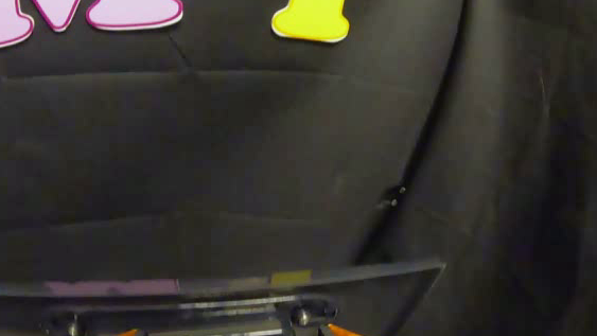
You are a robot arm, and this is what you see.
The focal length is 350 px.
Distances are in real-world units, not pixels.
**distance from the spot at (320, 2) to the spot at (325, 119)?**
267mm

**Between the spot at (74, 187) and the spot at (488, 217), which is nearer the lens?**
The spot at (74, 187)

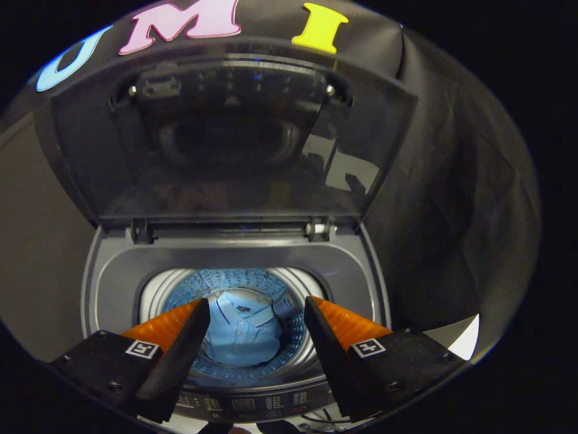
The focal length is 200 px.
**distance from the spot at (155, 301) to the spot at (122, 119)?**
277mm

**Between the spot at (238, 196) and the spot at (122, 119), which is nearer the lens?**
The spot at (122, 119)

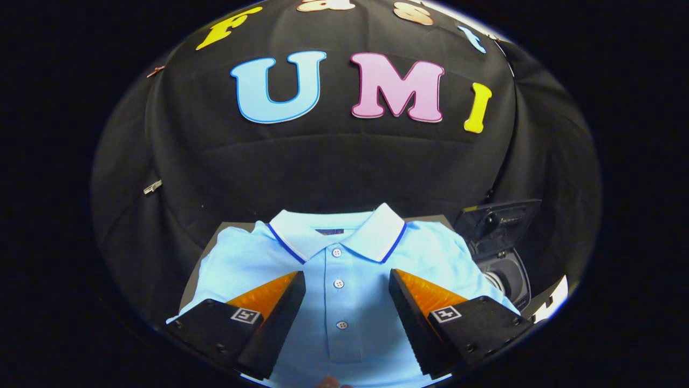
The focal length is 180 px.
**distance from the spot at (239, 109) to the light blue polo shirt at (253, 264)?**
590mm

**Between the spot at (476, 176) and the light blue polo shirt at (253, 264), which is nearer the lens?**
The light blue polo shirt at (253, 264)

